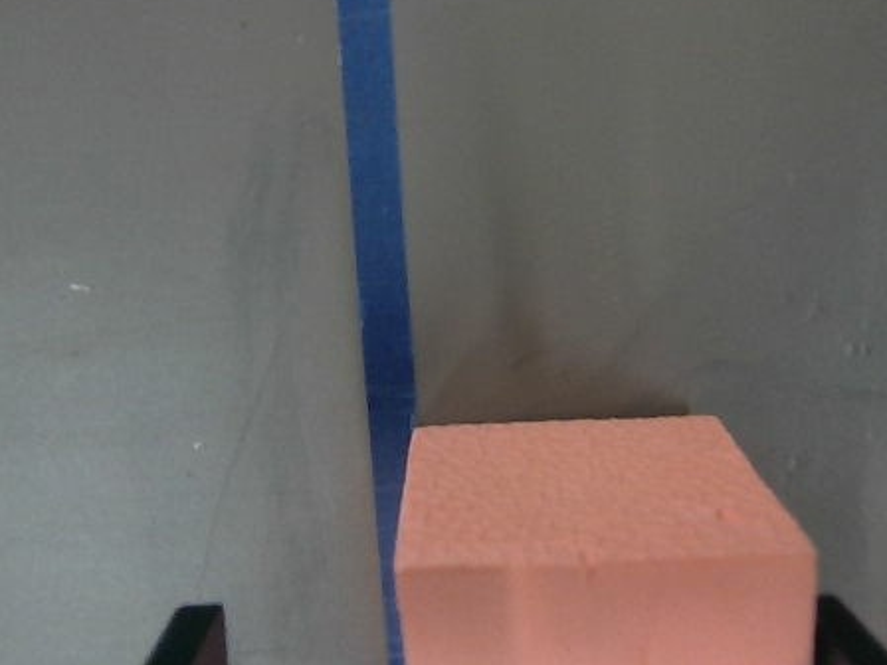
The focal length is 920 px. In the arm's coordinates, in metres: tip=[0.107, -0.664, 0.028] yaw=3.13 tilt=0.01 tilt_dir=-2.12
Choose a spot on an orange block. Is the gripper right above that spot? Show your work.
Orange block: pixel (596, 586)
Going straight down, the gripper lands at: (500, 621)
Error right in the picture: about 0.012 m
Error up in the picture: about 0.020 m
Picture right, in the arm's axes = (cos(yaw), sin(yaw)) = (cos(3.13), sin(3.13)) = (-1.000, 0.012)
Picture up, in the arm's axes = (-sin(yaw), cos(yaw)) = (-0.012, -1.000)
Move = error right * picture right + error up * picture up = 0.012 * (-1.000, 0.012) + 0.020 * (-0.012, -1.000) = (-0.012, -0.020) m
Target = tip + move = (0.107, -0.664) + (-0.012, -0.020) = (0.095, -0.684) m
Length of the move = sqrt((-0.012)^2 + (-0.020)^2) = 0.023 m
Lined up (within 0.02 m)? 0.023 >= 0.02, so no
